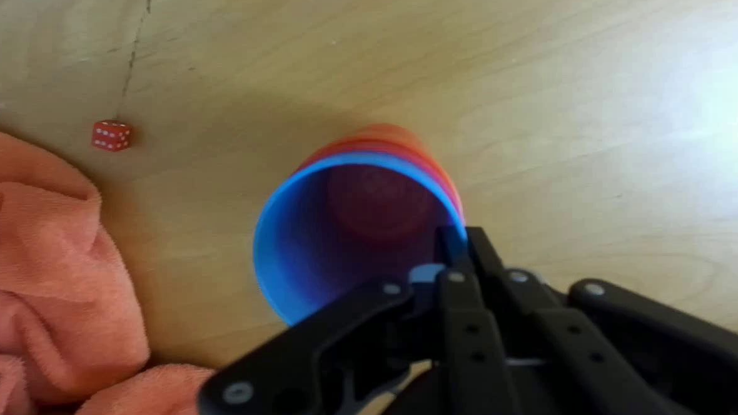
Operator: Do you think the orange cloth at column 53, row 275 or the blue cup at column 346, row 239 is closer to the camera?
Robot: the blue cup
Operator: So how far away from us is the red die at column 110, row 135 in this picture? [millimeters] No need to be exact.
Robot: approximately 281 millimetres
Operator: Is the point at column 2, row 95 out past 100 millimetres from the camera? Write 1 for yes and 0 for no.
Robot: 1
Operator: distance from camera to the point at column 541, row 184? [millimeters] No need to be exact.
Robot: approximately 285 millimetres
